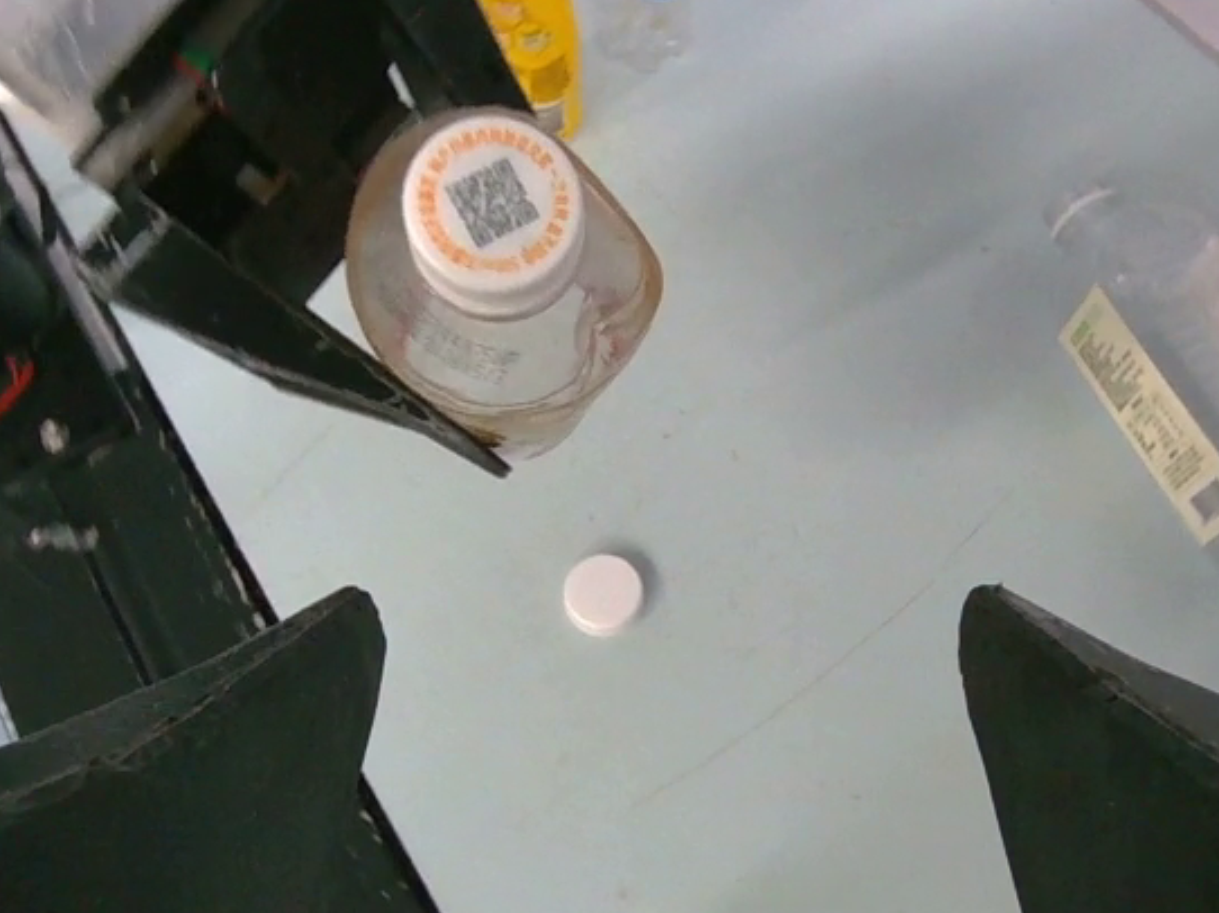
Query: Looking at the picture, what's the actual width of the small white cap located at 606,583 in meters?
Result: 0.04
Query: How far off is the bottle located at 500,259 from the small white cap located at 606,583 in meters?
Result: 0.34
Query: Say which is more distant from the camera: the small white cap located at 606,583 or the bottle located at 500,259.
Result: small white cap
